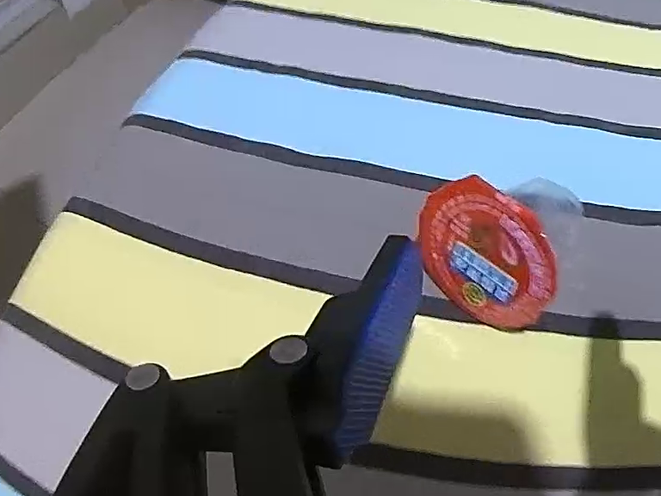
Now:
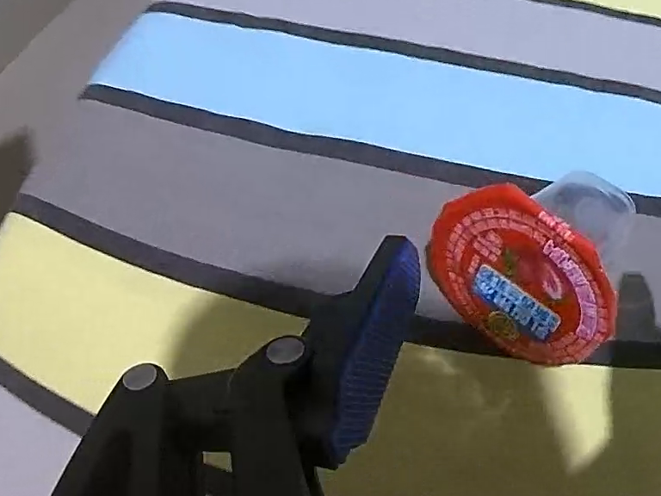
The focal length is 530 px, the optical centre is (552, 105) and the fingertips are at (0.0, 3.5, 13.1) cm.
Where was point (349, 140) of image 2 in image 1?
[354, 161]
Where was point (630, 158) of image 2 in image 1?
[586, 173]
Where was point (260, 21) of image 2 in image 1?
[278, 68]
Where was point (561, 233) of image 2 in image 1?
[513, 208]
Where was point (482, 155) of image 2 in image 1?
[462, 172]
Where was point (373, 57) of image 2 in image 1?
[373, 97]
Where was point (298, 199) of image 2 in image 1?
[313, 204]
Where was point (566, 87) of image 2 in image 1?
[535, 120]
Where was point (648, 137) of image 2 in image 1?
[604, 156]
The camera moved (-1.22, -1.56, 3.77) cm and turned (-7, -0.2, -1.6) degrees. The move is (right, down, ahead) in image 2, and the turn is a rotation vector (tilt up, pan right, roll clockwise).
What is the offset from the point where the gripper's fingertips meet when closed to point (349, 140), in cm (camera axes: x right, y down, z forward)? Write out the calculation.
In image 1: (354, 161)
Lens distortion: small
Without the rotation = (354, 161) rotated by (7, 0.2, 1.6) degrees = (356, 91)
Shift in y = 91 - 140 = -49 px
Pixels from centre = 91 - 105 = -14 px
Depth = (focal length · move down - pixels from centre · move ahead) / shift = (530 · (-1.56) - (-14) · 3.77) / (-49) = (-826.8 - (-52.78)) / (-49) = -774.02 / (-49) = 15.8 cm
Right of the camera ≈ -6.4 cm
Down from the camera ≈ 1.1 cm
Offset = (right, down, depth) - fingertips = (-6.4, 1.1, 15.8) - (0.0, 3.5, 13.1) = (-6.4, -2.4, 2.7) cm
Between the fingers? no
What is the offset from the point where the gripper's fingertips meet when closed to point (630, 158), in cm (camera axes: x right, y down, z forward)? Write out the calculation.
In image 1: (586, 173)
Lens distortion: small
Without the rotation = (586, 173) rotated by (7, 0.2, 1.6) degrees = (587, 109)
Shift in y = 109 - 158 = -49 px
Pixels from centre = 109 - 105 = 4 px
Depth = (focal length · move down - pixels from centre · move ahead) / shift = (530 · (-1.56) - 4 · 3.77) / (-49) = (-826.8 - 15.08) / (-49) = -841.88 / (-49) = 17.2 cm
Right of the camera = (x - centre x) · depth / focal length = (630 - 552) · 17.2 / 530 = 2.5 cm
Down from the camera = (y - centre y) · depth / focal length = (158 - 105) · 17.2 / 530 = 1.7 cm
Offset = (right, down, depth) - fingertips = (2.5, 1.7, 17.2) - (0.0, 3.5, 13.1) = (2.5, -1.8, 4.1) cm
Between the fingers? no
